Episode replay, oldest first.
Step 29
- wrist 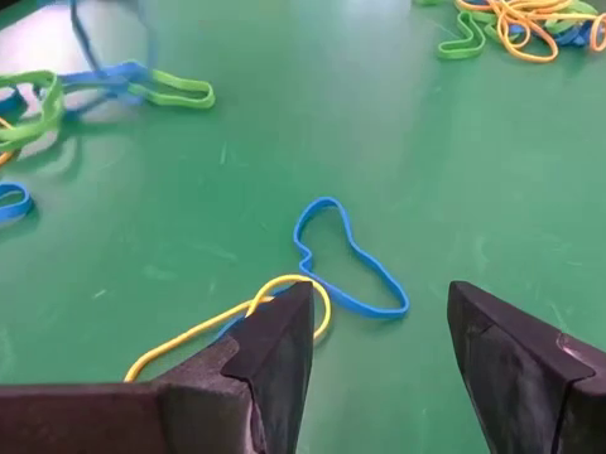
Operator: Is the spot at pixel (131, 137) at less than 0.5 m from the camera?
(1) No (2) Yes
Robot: (2) Yes
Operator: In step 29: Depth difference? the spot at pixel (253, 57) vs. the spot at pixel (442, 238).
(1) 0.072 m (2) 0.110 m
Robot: (2) 0.110 m
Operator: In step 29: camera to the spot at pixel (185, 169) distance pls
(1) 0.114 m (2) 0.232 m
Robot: (2) 0.232 m
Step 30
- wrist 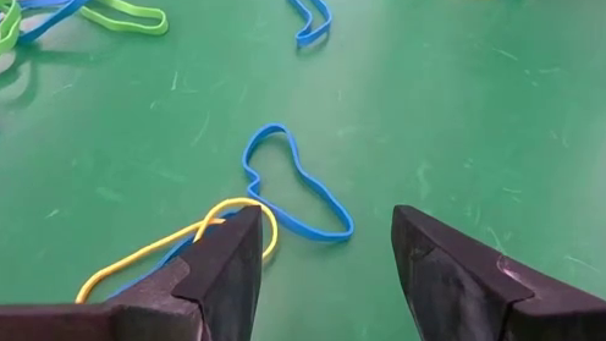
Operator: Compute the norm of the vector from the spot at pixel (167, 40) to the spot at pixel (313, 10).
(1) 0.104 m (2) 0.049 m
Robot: (1) 0.104 m
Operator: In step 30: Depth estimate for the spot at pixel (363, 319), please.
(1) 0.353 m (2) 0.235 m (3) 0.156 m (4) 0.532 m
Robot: (3) 0.156 m
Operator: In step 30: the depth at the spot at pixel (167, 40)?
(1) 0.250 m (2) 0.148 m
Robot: (1) 0.250 m
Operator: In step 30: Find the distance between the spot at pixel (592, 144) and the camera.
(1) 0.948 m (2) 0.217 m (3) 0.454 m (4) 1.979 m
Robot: (2) 0.217 m
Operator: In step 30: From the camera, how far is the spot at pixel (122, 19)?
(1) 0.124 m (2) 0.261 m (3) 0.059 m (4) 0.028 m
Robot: (2) 0.261 m
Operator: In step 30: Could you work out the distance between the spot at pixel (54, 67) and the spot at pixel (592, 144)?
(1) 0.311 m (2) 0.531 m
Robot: (1) 0.311 m
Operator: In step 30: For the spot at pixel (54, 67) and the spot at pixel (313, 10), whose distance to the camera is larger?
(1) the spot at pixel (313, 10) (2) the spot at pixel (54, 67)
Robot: (1) the spot at pixel (313, 10)
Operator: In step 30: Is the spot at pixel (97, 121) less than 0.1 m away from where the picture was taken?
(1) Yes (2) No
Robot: (2) No
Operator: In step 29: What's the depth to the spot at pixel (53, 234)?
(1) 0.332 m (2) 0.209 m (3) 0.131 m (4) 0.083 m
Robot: (2) 0.209 m
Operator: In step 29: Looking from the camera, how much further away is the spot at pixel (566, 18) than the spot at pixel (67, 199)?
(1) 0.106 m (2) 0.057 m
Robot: (2) 0.057 m
